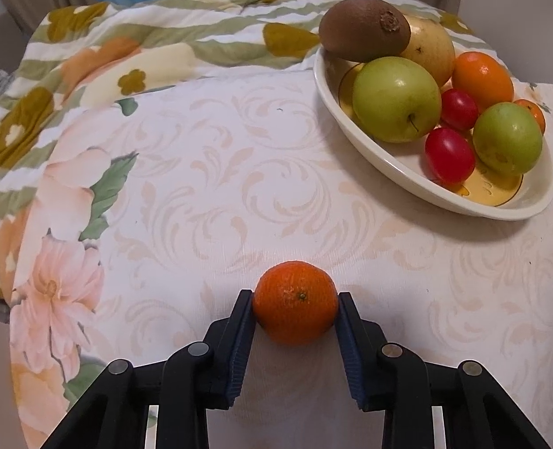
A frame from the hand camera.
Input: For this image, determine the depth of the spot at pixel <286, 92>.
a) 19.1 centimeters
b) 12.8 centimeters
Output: a
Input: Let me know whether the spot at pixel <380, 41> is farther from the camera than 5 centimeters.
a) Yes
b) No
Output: a
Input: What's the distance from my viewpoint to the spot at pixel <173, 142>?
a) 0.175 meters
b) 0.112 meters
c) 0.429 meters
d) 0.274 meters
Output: a
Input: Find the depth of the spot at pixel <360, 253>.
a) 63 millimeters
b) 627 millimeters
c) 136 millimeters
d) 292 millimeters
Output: c
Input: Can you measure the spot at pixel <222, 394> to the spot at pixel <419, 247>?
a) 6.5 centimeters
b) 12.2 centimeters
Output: b
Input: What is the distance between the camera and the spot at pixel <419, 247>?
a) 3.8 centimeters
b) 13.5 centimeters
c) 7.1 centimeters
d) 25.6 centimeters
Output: b
